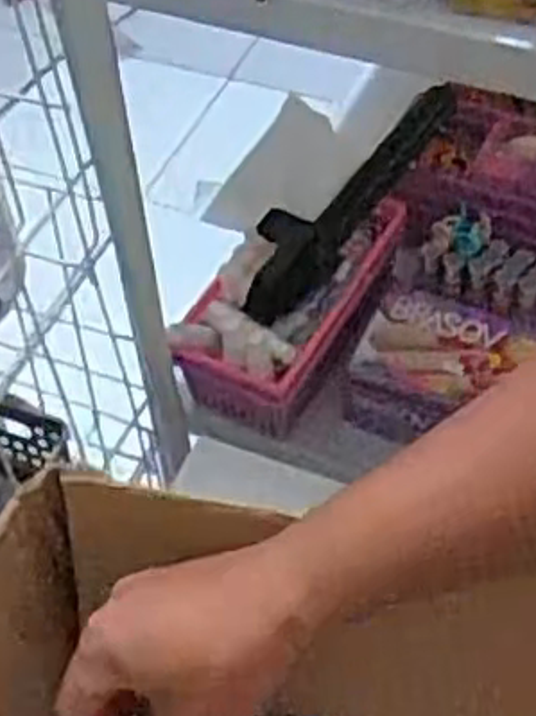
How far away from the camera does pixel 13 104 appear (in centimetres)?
69.1

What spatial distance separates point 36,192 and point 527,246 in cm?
45.1

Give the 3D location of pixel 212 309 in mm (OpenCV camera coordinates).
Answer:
(-48, -44, 970)

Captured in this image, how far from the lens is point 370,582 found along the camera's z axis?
495 millimetres

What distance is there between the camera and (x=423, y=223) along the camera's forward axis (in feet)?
3.270

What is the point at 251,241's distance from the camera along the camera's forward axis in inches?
38.98

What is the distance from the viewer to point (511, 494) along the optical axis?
486mm

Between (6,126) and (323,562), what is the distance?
371 mm

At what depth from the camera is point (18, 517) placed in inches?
22.83

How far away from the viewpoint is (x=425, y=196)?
1.016 m

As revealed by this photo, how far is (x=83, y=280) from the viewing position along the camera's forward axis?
805mm

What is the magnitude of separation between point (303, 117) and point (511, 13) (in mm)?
426

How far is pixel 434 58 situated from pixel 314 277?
0.374 meters

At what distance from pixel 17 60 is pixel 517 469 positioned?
392mm

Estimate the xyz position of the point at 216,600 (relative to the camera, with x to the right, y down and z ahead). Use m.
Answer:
(-0.023, 0.109, 0.513)

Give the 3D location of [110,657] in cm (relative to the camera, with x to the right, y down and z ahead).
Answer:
(-7.1, 13.3, 51.1)

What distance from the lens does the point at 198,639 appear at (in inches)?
19.80

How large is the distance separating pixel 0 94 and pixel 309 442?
17.62 inches
